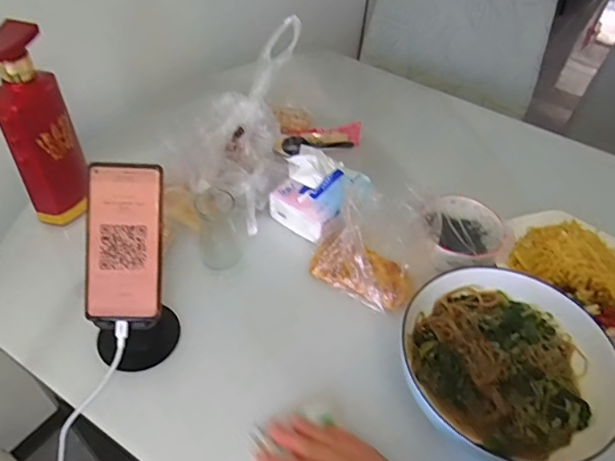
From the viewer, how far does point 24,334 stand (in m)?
0.579

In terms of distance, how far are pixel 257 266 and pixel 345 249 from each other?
12.5 centimetres

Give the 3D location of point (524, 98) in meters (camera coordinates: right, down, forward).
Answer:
(0.540, -0.327, 1.219)

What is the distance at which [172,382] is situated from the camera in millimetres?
592

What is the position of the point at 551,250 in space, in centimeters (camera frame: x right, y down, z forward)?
(32.7, 2.6, 65.8)

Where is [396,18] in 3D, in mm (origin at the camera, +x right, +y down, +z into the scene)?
(219, -521, 1204)

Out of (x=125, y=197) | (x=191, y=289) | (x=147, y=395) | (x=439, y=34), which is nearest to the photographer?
(x=125, y=197)

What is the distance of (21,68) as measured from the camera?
555mm

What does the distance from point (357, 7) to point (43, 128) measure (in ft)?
3.711

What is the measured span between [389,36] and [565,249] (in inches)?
30.35

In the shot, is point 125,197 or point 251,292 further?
point 251,292

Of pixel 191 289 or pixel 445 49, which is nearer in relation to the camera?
pixel 191 289

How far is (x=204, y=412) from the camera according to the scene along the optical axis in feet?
1.918

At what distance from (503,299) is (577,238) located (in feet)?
0.504

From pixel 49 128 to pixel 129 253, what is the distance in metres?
0.221

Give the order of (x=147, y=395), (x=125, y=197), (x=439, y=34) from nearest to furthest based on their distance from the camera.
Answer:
(x=125, y=197) → (x=147, y=395) → (x=439, y=34)

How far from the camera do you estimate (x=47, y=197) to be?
2.079 feet

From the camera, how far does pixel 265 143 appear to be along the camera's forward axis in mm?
689

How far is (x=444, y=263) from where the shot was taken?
649mm

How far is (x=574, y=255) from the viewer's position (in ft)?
2.134

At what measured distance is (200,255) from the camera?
0.660 m

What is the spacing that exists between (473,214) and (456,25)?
713mm

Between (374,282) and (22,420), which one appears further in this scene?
(22,420)
